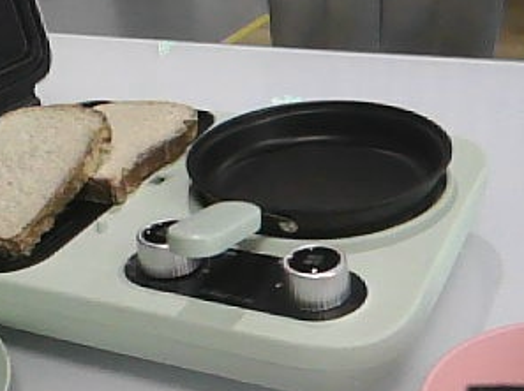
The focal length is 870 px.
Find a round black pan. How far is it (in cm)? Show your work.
Position in the image: (330, 168)
Edges: (187, 169), (445, 169)
Size in the image = 445 - 187 = 258 px
Real size ≈ 15.7 cm
Depth = focal length × real size / size in the image = 870 × 15.7 / 258 = 52.9 cm
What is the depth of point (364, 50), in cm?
184.4
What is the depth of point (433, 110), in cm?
78.9
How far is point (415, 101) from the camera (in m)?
0.81
